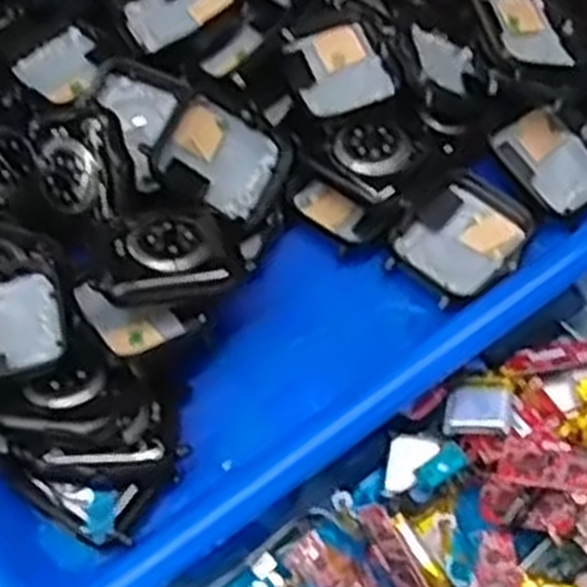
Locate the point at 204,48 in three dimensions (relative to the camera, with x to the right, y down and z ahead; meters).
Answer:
(-0.030, -0.083, 0.335)

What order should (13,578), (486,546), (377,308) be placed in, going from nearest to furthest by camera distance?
1. (13,578)
2. (486,546)
3. (377,308)

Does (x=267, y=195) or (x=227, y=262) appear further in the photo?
(x=267, y=195)

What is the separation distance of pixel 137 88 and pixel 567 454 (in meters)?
0.178

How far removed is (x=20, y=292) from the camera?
293mm

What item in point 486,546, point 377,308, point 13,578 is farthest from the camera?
point 377,308

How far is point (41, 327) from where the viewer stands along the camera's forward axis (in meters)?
0.287

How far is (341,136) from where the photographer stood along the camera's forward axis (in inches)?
12.71

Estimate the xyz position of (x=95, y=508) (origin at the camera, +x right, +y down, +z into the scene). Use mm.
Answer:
(-55, 60, 276)

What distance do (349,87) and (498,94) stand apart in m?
0.049

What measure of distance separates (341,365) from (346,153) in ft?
0.225

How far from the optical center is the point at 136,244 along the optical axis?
0.948ft

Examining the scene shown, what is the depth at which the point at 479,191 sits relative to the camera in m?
0.329

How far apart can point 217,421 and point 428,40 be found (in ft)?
0.494

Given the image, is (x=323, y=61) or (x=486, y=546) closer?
(x=486, y=546)

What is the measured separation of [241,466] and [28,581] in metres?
0.068

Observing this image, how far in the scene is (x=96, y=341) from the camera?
0.283 metres

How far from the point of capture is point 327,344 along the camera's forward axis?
31.3 cm

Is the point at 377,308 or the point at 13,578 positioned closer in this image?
the point at 13,578

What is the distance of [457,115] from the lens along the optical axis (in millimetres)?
336

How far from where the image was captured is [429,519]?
288 millimetres

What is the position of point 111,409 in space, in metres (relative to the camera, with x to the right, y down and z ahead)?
(-0.052, 0.033, 0.282)

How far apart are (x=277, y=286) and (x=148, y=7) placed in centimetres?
11.3
